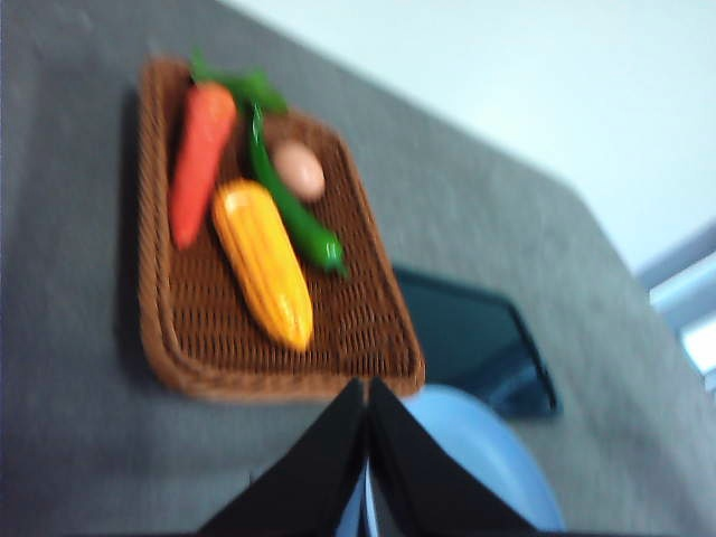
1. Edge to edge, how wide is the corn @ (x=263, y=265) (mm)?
43 mm
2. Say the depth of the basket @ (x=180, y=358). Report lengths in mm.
254 mm
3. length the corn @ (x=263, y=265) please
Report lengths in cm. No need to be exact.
14 cm
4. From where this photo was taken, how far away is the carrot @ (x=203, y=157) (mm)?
378 mm
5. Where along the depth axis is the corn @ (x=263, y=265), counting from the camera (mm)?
346 mm
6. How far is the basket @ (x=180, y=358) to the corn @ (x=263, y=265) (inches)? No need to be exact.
4 in
